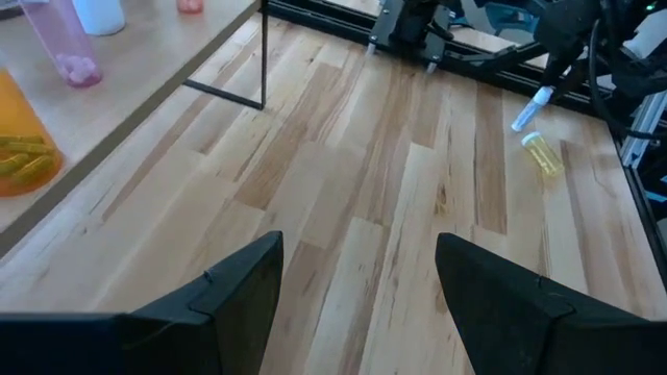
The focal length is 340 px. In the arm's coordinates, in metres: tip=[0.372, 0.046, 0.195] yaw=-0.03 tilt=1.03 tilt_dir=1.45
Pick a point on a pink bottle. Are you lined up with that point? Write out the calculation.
Pink bottle: at (79, 66)
Where the gripper would land, going straight down: below the picture
Error right in the picture ≈ -0.167 m
Error up in the picture ≈ 0.140 m
Picture right, in the arm's axes = (cos(yaw), sin(yaw)) = (cos(-0.03), sin(-0.03)) = (1.000, -0.030)
Picture up, in the arm's axes = (-sin(yaw), cos(yaw)) = (0.030, 1.000)
Move = error right × picture right + error up × picture up = -0.167 × (1.000, -0.030) + 0.140 × (0.030, 1.000) = (-0.163, 0.145) m
Goal = tip + move = (0.372, 0.046) + (-0.163, 0.145) = (0.209, 0.191) m
Length of the move = √((-0.163)² + 0.145²) = 0.218 m
Lined up (within 0.02 m)? 0.218 ≥ 0.02, so no
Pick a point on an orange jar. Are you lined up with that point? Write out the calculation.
Orange jar: at (31, 157)
Where the gripper would land, going straight down: below the picture
Error right in the picture ≈ -0.153 m
Error up in the picture ≈ 0.060 m
Picture right, in the arm's axes = (cos(yaw), sin(yaw)) = (cos(-0.03), sin(-0.03)) = (1.000, -0.030)
Picture up, in the arm's axes = (-sin(yaw), cos(yaw)) = (0.030, 1.000)
Move = error right × picture right + error up × picture up = -0.153 × (1.000, -0.030) + 0.060 × (0.030, 1.000) = (-0.151, 0.065) m
Goal = tip + move = (0.372, 0.046) + (-0.151, 0.065) = (0.221, 0.111) m
Length of the move = √((-0.151)² + 0.065²) = 0.164 m
Lined up (within 0.02 m)? 0.164 ≥ 0.02, so no
